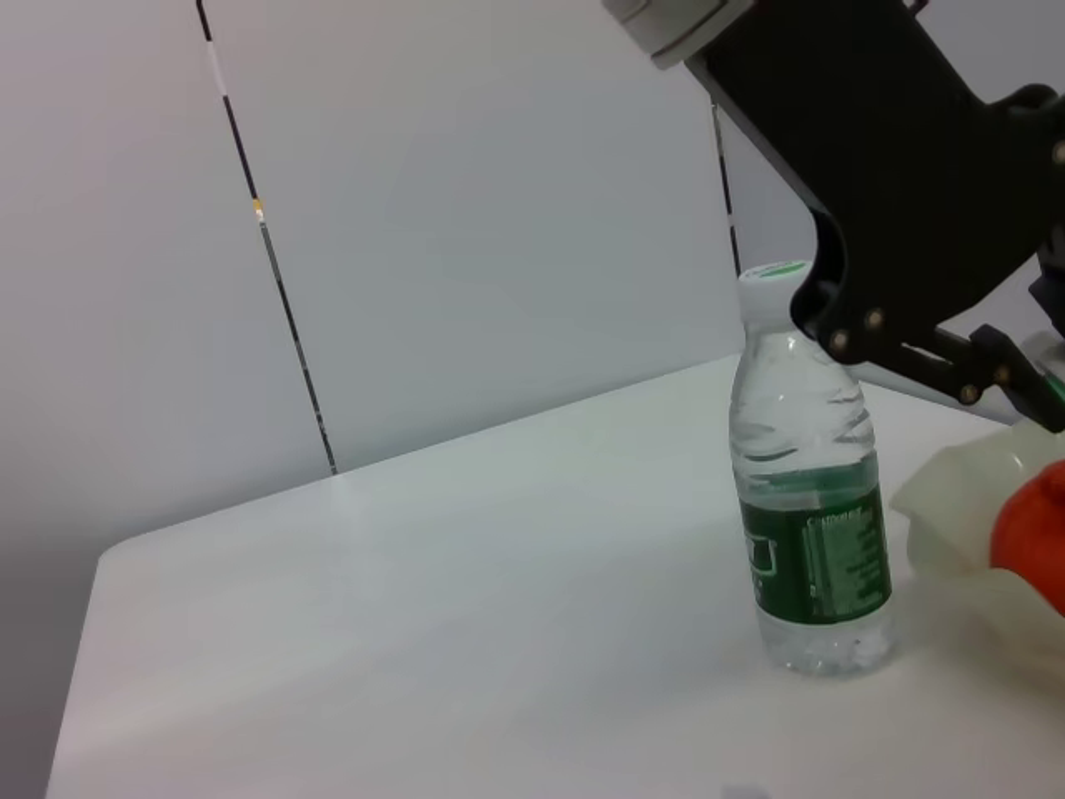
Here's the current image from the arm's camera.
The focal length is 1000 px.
Is the bottle near 811,501 farther from the camera than the plate near 952,496, or is it the other way around?

the plate

What is the true 3D distance from the plate near 952,496 to the bottle near 811,501?

10.9 cm

open gripper how much for the bottle near 811,501?

5.9 cm

Along its longest axis, how long is the bottle near 811,501?

17.9 cm

